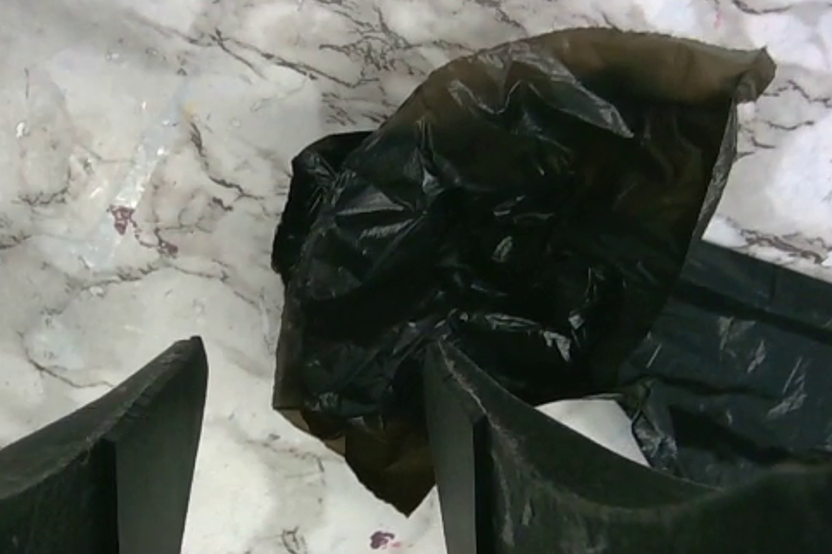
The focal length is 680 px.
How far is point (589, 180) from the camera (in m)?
0.17
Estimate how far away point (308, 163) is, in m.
0.17
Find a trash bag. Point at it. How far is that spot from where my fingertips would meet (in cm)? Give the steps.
Where the fingertips would meet: at (311, 357), depth ≈ 14.9 cm
Trash bag: at (515, 221), depth ≈ 18.2 cm
Ahead = object depth - fingertip depth = 18.2 - 14.9 = 3.3 cm
Right of the fingertips ≈ 5.3 cm
Down from the fingertips ≈ -3.2 cm
Distance = √(ahead² + right² + down²) = √(3.3² + 5.3² + (-3.2)²) = 7.0 cm
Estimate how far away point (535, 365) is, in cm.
18.5
